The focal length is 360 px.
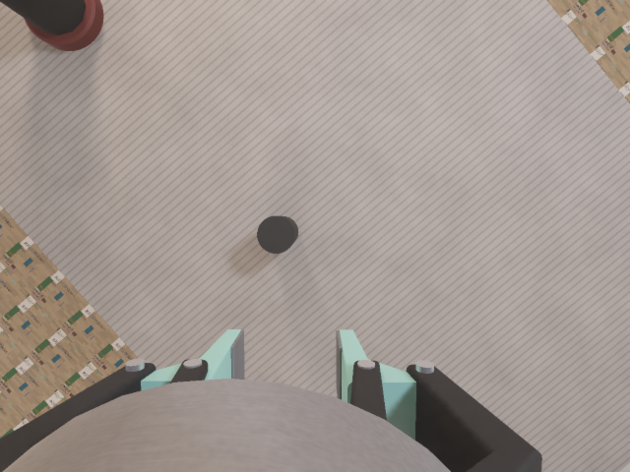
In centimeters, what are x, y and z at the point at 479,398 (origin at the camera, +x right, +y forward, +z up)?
(22.0, 48.2, -21.8)

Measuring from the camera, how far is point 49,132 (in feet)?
1.52

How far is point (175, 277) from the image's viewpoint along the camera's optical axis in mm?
474

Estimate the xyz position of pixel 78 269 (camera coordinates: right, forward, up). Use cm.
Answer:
(-31.0, 47.3, -4.4)

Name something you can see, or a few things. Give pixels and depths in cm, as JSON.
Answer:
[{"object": "cylinder", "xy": [277, 234], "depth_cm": 38.6}]

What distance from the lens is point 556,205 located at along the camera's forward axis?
1.541ft

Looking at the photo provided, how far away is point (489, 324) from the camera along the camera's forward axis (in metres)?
0.48

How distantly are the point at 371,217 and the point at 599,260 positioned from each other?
30.5 centimetres

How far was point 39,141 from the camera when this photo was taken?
465 mm

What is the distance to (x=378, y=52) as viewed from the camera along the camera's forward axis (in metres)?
0.46

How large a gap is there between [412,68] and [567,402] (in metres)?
0.49

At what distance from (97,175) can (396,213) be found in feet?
1.28

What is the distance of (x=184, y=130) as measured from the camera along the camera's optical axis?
0.46 meters

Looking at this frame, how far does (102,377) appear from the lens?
1.38 meters

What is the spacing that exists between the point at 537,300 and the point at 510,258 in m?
0.07
